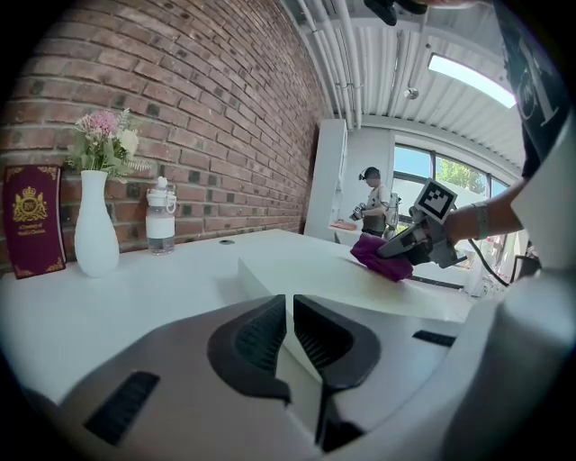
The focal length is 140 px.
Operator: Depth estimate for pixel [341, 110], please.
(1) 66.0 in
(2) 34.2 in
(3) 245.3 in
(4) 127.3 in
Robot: 1
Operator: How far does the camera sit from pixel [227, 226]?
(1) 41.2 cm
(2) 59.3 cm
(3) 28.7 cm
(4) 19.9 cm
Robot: 2
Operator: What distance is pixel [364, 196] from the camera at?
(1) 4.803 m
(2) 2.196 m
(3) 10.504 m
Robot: 2
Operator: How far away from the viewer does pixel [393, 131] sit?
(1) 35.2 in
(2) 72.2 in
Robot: 2
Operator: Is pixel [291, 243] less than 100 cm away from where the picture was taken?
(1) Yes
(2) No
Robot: 1
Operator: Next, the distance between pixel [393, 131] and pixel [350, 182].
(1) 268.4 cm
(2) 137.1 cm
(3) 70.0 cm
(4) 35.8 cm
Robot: 2
